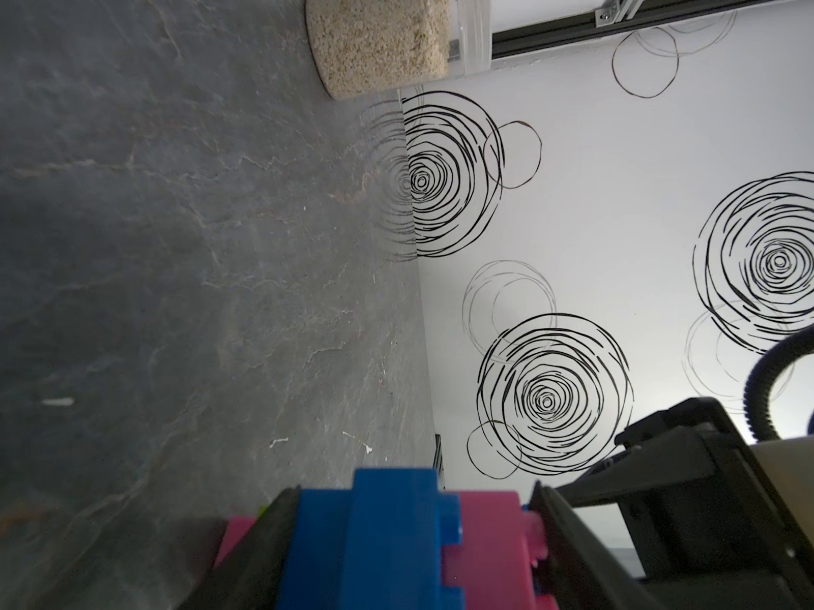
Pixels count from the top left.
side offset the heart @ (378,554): 0.7 cm left
